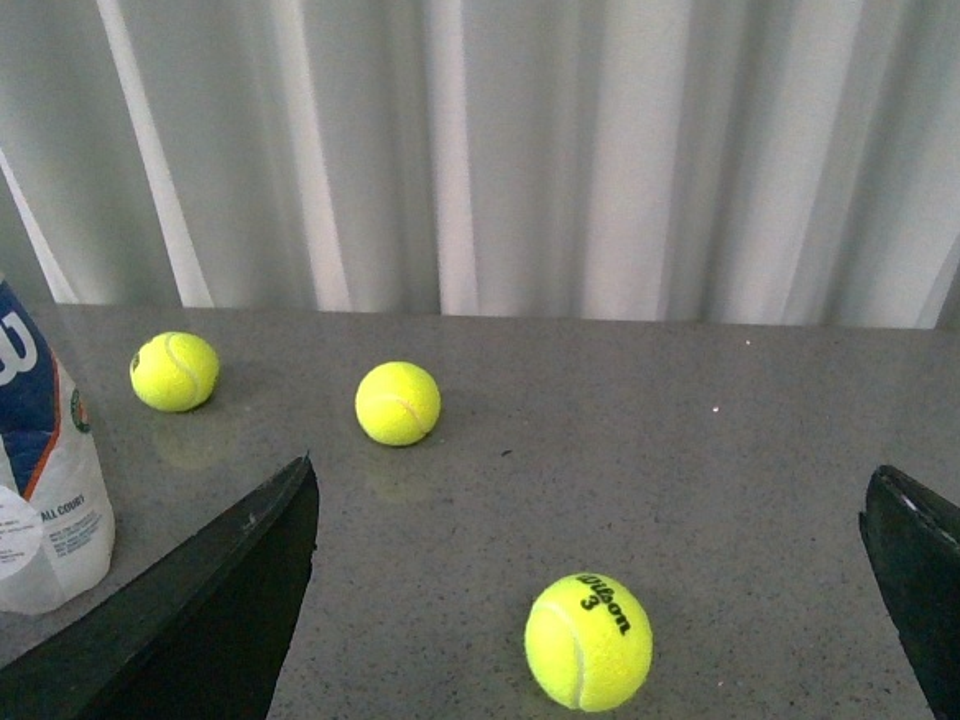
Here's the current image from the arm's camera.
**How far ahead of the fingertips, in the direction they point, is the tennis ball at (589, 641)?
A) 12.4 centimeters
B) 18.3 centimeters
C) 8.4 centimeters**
A)

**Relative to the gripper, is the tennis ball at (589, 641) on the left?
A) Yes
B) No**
B)

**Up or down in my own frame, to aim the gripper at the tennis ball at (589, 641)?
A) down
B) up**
A)

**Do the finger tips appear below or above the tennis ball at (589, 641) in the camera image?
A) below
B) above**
B)

